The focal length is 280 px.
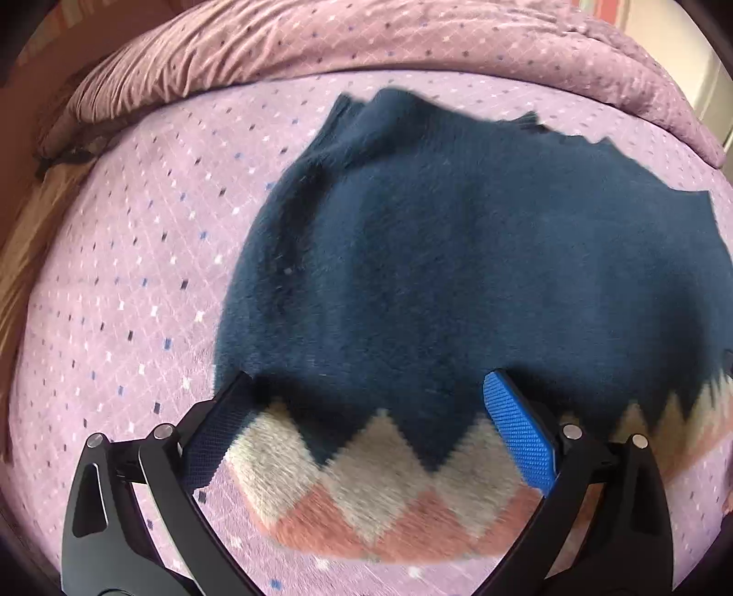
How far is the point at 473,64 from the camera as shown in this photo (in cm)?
28.8

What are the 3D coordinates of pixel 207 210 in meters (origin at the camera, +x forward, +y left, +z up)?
(0.223, 0.146, 0.077)

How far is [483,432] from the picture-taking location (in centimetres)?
10.2

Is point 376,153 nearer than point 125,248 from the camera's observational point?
Yes

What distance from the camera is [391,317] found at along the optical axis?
0.119 m

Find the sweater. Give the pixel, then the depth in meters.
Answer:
(458, 257), 0.132 meters

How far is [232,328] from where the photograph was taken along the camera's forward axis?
0.117m

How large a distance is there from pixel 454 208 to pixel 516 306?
60 millimetres

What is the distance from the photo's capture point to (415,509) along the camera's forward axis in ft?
0.291

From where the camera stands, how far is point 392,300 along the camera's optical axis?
0.122 meters

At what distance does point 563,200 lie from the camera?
0.460 ft

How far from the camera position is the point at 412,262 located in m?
0.130

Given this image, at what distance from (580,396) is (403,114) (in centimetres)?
18.6

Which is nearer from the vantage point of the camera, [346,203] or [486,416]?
[486,416]

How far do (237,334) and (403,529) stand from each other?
0.361ft

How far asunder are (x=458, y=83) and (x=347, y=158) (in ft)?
0.912

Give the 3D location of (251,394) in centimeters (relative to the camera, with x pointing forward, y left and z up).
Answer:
(10.5, 4.7, -4.1)

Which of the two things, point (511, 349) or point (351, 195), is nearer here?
point (511, 349)

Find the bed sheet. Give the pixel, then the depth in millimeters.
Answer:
(128, 294), 195 millimeters
